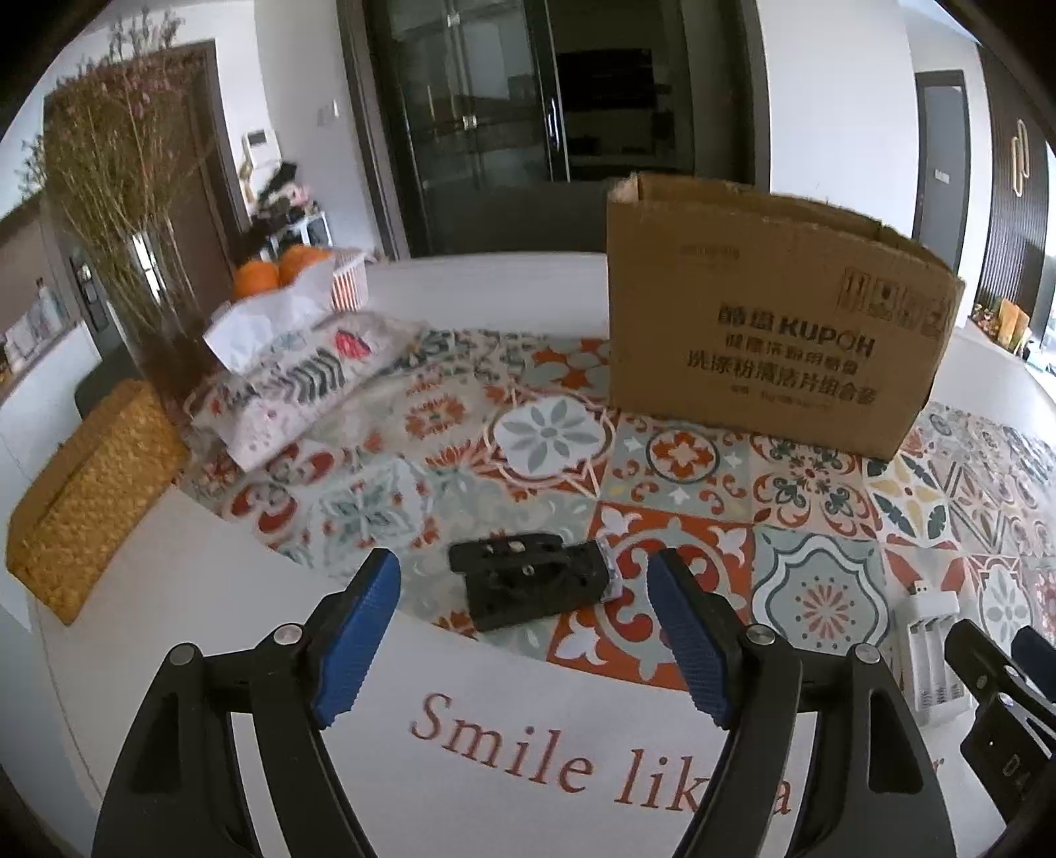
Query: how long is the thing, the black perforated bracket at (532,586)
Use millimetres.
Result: 65 mm
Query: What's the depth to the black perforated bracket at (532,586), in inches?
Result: 6.5 in
